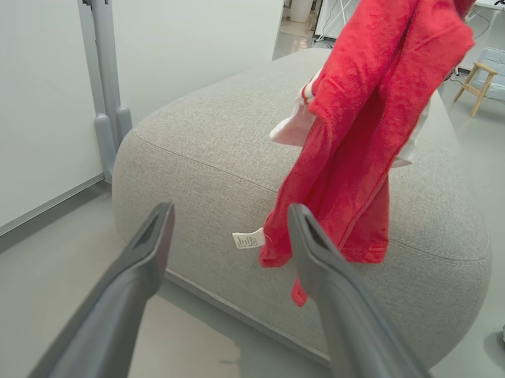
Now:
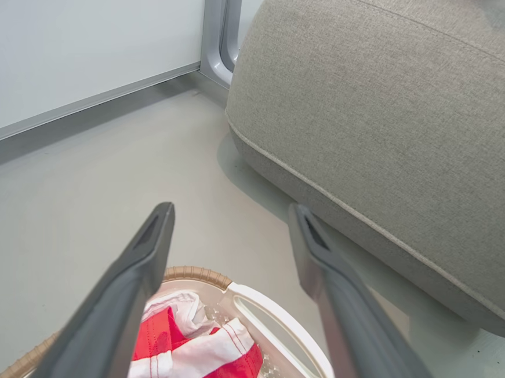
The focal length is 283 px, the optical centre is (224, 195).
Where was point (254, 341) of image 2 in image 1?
out of view
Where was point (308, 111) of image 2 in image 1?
hidden
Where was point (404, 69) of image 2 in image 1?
[207, 200]
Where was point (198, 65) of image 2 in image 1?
[102, 175]
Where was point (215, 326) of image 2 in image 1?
out of view
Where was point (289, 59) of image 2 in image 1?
[138, 193]
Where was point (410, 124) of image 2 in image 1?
[223, 236]
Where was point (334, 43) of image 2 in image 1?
[162, 183]
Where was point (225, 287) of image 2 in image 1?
out of view
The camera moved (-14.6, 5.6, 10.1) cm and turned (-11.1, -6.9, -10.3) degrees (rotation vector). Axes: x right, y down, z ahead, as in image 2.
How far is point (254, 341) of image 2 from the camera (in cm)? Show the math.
Same point in image 1: out of view, so can't triangulate
Estimated depth ≈ 26.1 cm
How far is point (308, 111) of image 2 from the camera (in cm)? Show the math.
Same point in image 1: hidden, so can't triangulate
Estimated depth ≈ 34.4 cm
